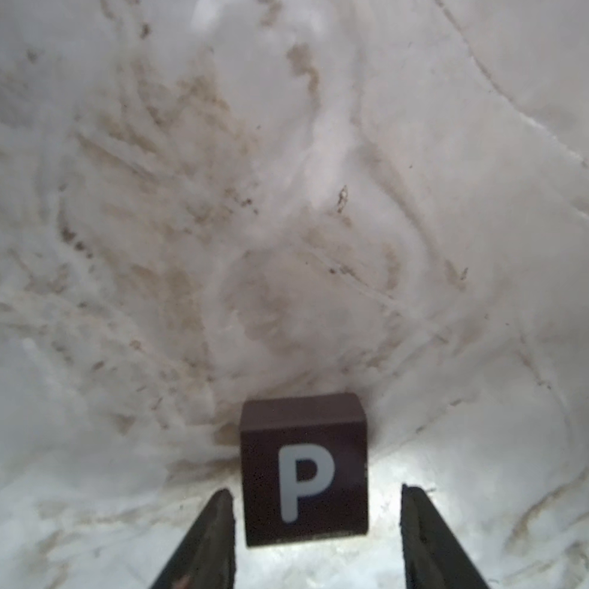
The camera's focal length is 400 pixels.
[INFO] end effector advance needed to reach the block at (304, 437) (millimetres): 6
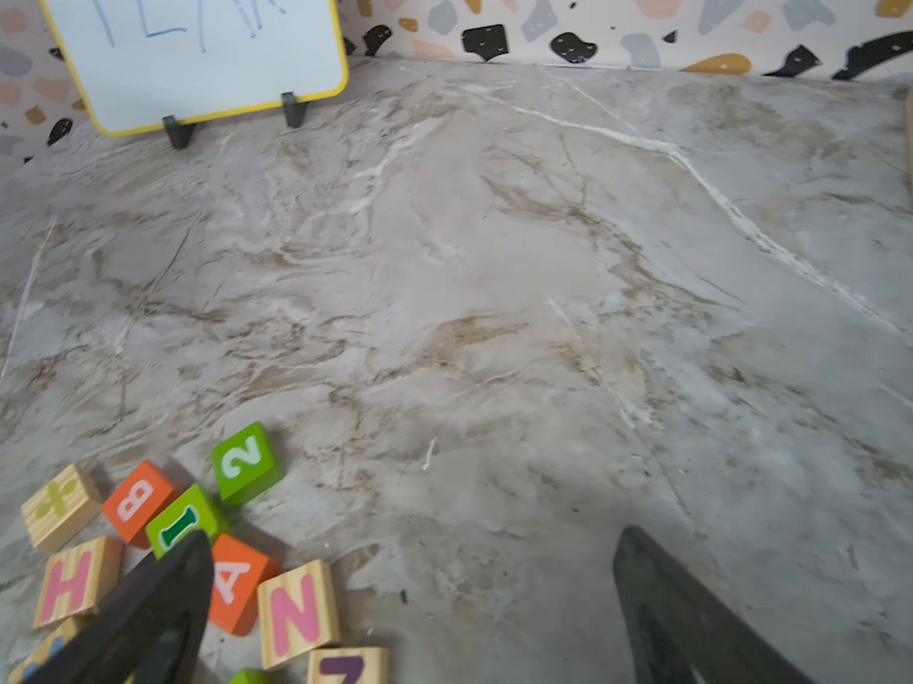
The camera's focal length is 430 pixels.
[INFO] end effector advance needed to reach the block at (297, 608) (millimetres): 48
